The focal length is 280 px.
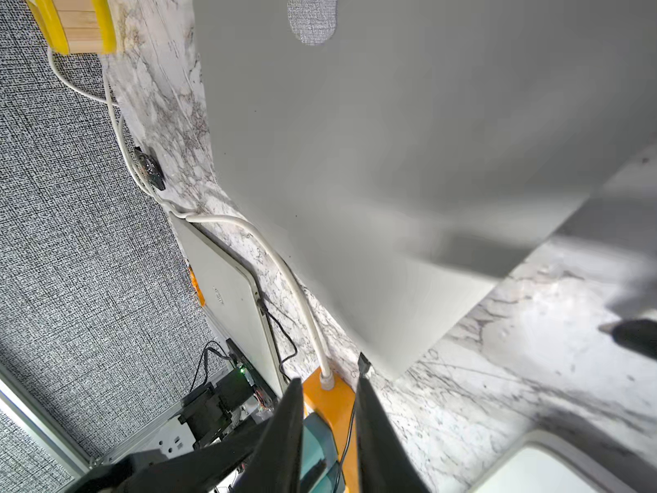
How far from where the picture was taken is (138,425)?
2.569 ft

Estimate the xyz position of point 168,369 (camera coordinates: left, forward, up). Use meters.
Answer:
(0.459, 0.806, -0.328)

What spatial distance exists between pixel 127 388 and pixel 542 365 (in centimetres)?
94.0

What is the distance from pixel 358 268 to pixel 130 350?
32.02 inches

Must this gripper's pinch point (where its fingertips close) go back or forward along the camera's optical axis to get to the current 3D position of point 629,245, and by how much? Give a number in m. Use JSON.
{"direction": "back", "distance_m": 0.024}

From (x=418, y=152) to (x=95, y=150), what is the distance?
715 mm

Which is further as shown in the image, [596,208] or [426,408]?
[426,408]

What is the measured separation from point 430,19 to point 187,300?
0.846 meters

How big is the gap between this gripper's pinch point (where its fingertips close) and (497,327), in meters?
0.072

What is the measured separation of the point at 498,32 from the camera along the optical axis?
0.067m

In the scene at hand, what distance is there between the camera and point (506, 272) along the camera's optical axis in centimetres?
9.0

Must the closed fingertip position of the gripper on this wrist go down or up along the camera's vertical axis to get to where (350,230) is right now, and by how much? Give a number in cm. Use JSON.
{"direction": "up", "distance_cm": 5.6}

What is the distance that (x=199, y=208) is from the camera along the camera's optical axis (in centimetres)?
38.4

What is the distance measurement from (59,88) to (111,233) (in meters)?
0.272

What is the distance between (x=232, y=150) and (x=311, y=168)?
0.090 metres

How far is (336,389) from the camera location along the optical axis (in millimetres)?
248

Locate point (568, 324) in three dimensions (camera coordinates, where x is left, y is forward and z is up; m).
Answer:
(-0.081, 0.093, -0.024)

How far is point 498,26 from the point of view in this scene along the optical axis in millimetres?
66

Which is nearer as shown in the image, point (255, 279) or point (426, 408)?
point (426, 408)

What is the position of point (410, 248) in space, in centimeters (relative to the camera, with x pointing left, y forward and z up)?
(-3.5, 11.6, 0.0)

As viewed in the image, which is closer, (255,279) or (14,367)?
(255,279)

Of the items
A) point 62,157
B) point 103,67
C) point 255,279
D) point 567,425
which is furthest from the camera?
point 62,157

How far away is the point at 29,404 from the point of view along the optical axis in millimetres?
605

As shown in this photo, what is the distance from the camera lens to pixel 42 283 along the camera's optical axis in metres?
0.572

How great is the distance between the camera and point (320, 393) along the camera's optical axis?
247 millimetres

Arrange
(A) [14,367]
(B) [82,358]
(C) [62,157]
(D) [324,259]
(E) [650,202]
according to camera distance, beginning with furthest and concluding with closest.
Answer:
1. (B) [82,358]
2. (A) [14,367]
3. (C) [62,157]
4. (D) [324,259]
5. (E) [650,202]

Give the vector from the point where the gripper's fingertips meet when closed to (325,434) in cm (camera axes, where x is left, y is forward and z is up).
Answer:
(0.4, 13.5, -9.6)
